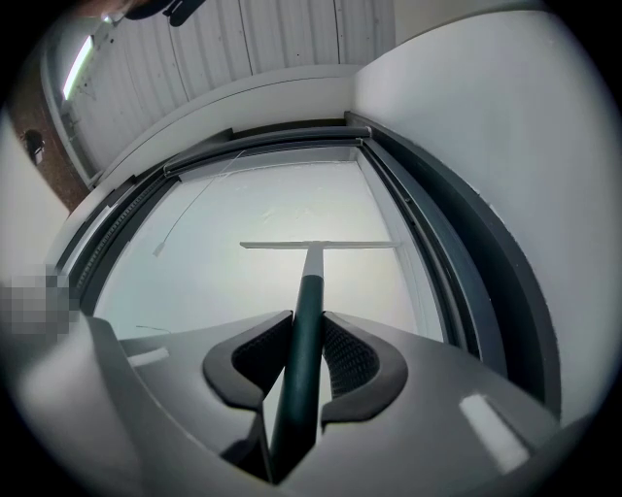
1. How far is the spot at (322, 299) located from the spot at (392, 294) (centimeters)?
12.1cm
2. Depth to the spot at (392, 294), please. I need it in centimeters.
17.8cm
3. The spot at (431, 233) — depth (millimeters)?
138mm
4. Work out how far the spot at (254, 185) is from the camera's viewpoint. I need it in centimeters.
38.8cm
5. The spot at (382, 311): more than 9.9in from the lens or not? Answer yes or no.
No
